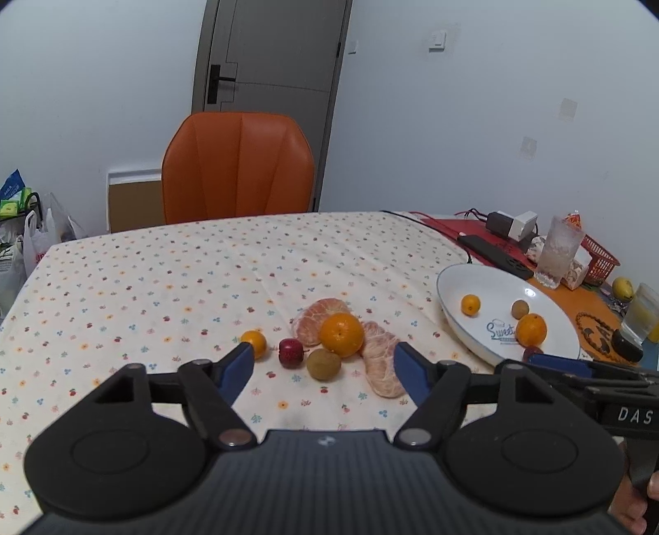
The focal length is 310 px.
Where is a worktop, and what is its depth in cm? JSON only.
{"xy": [144, 288], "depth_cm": 30.5}
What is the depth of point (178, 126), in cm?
142.6
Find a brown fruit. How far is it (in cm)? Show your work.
Position in the image: (323, 364)
Edge pixels: (307, 357), (338, 373)
Apparent size = sqrt((338 - 307)^2 + (373 - 357)^2) = 35 px
True size ≈ 2.8 cm
Depth = focal length * true size / apparent size = 310 * 2.8 / 35 = 24.8 cm
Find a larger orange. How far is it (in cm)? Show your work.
Position in the image: (341, 333)
Edge pixels: (322, 322), (363, 346)
Apparent size = sqrt((363 - 322)^2 + (346 - 322)^2) = 48 px
True size ≈ 4.1 cm
Depth = focal length * true size / apparent size = 310 * 4.1 / 48 = 26.5 cm
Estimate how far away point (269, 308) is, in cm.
31.5
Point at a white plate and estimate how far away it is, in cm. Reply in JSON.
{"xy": [453, 283], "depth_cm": 36.1}
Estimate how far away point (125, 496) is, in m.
0.034
